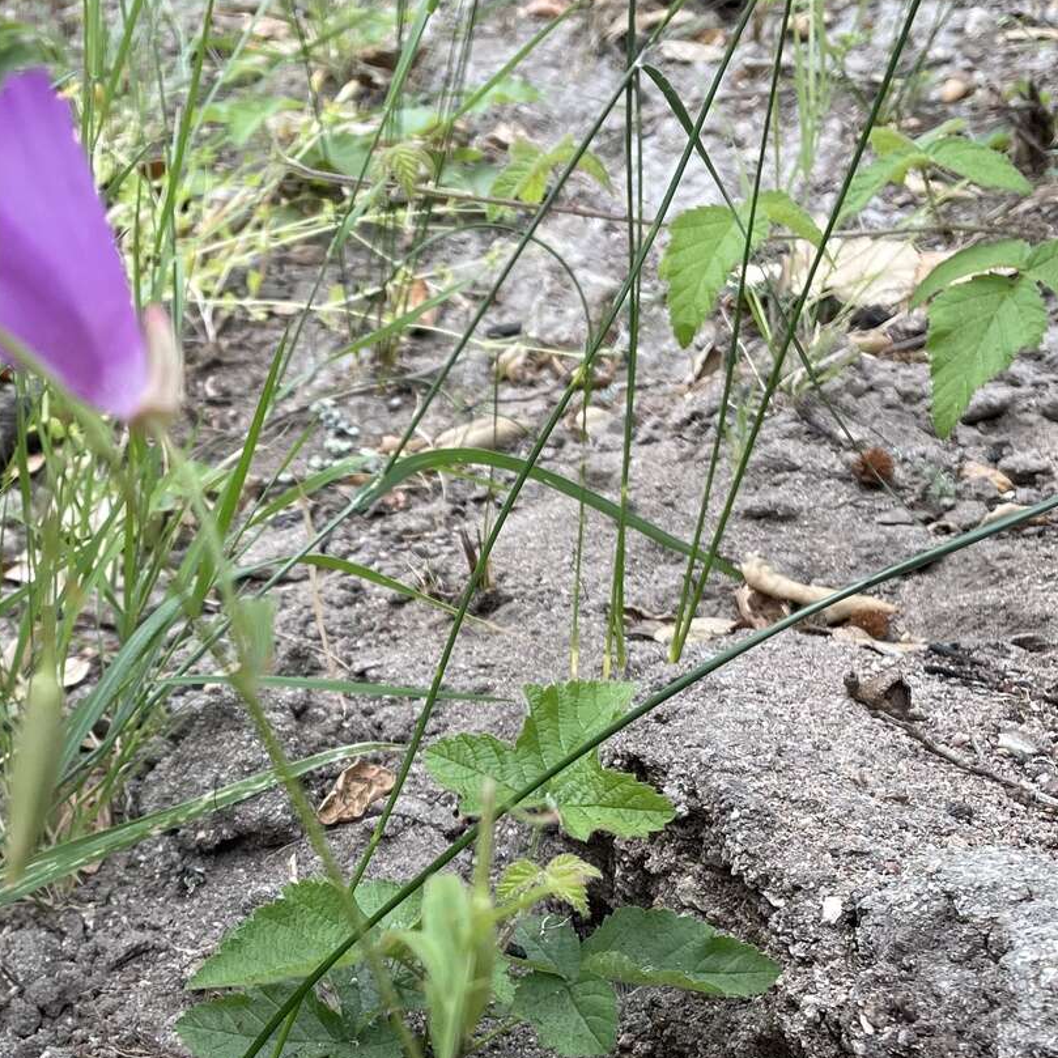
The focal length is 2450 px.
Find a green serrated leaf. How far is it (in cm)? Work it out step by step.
Pixel: (290, 937)
Opposite edges: (188, 982), (395, 888)
Size in the image = sqrt((395 - 188)**2 + (982 - 888)**2) = 227 px
Physical size ~ 3.2 cm
Depth = focal length * physical size / size in the image = 2450 * 3.2 / 227 = 34.5 cm
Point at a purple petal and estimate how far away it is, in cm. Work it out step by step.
Pixel: (55, 254)
Opposite edges: (9, 76), (94, 408)
Size in the image = sqrt((94 - 9)**2 + (408 - 76)**2) = 343 px
Physical size ~ 3.1 cm
Depth = focal length * physical size / size in the image = 2450 * 3.1 / 343 = 22.1 cm
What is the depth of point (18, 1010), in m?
0.42
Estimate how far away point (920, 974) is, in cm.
33.9
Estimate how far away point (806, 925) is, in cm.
35.4
